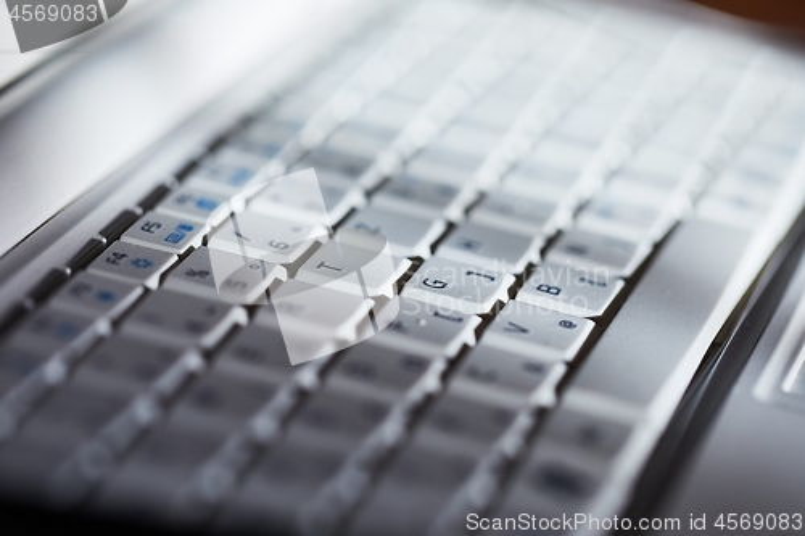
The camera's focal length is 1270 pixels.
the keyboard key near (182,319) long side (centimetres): 1.6
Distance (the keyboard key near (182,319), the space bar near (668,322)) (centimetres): 7.0
